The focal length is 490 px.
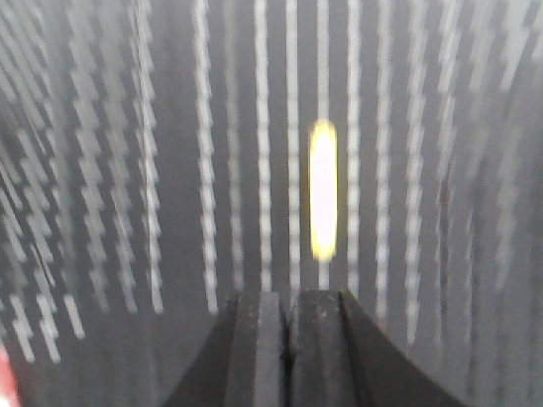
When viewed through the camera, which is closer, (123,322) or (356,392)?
(356,392)

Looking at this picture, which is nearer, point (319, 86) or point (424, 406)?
point (424, 406)

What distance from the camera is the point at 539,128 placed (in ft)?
0.828

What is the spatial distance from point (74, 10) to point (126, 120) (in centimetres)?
6.5

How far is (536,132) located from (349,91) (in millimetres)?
100

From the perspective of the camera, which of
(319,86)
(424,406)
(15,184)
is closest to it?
(424,406)

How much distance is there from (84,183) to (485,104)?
223 mm

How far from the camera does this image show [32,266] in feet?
0.971

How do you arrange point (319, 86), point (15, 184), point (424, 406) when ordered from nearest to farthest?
point (424, 406) < point (319, 86) < point (15, 184)

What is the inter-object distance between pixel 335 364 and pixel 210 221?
19.5 centimetres

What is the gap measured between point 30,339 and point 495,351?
0.272m

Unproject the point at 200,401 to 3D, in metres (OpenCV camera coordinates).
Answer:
(-0.011, 0.030, 0.075)

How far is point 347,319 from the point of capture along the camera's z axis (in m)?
0.097

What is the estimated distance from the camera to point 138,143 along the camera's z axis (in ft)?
0.901

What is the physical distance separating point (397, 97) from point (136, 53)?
0.143 m

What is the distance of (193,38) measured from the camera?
10.39 inches

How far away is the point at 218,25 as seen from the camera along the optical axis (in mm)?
262

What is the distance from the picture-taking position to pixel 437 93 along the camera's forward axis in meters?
0.255

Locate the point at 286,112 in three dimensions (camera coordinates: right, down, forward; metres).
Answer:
(0.008, -0.049, 0.263)

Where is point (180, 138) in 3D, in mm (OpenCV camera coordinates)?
(-50, -36, 271)

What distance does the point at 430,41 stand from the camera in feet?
0.826

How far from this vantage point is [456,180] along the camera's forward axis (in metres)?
0.259

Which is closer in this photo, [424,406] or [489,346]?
[424,406]
